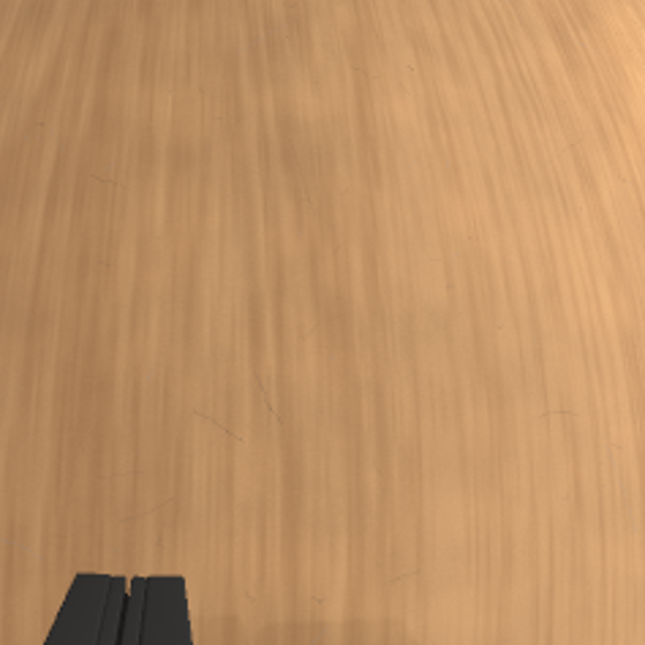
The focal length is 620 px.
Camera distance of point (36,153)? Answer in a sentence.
Point (36,153) sits 197 mm from the camera.
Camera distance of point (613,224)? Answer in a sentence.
Point (613,224) sits 235 mm from the camera.
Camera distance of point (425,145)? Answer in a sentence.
Point (425,145) sits 228 mm from the camera.
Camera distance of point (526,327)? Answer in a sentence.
Point (526,327) sits 206 mm from the camera.
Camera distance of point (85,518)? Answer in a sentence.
Point (85,518) sits 155 mm from the camera.
